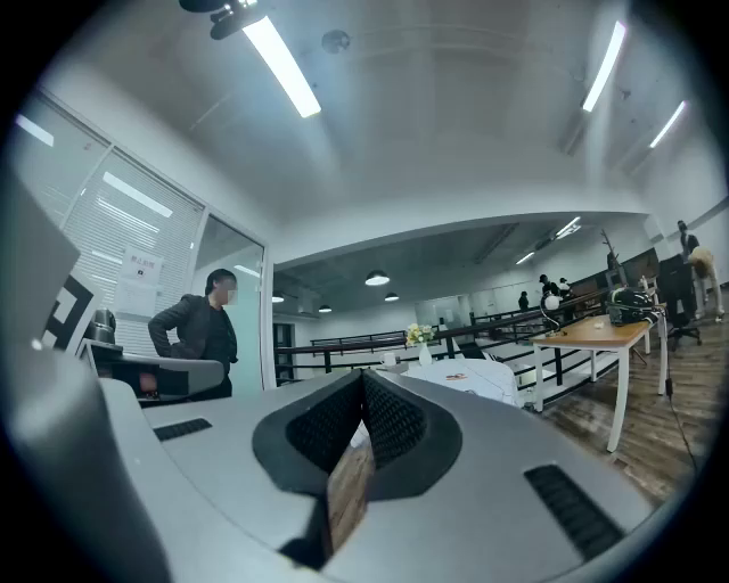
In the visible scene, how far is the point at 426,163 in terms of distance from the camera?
80.72 inches

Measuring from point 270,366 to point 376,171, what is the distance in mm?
2967

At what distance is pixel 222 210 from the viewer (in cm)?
151.3

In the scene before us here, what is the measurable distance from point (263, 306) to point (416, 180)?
2.55 m

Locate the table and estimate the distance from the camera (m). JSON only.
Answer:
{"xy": [467, 375], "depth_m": 0.864}

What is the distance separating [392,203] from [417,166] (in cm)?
73.9

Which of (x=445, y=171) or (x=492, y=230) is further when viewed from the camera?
(x=492, y=230)

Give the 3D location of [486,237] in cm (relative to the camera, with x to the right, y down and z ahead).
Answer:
(358.2, -150.2, 435.5)

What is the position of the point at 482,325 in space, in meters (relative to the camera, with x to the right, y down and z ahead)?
(1.183, 0.371, 1.527)

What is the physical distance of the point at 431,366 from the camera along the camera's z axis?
124.4cm

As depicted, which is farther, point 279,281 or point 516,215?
point 279,281

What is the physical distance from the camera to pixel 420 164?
2069 mm

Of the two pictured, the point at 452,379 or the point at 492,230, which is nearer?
the point at 452,379

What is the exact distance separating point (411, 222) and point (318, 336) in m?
6.08

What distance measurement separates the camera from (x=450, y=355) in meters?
1.55

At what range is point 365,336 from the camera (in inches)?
250.15

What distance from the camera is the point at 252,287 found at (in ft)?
6.28

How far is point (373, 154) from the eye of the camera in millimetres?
2167
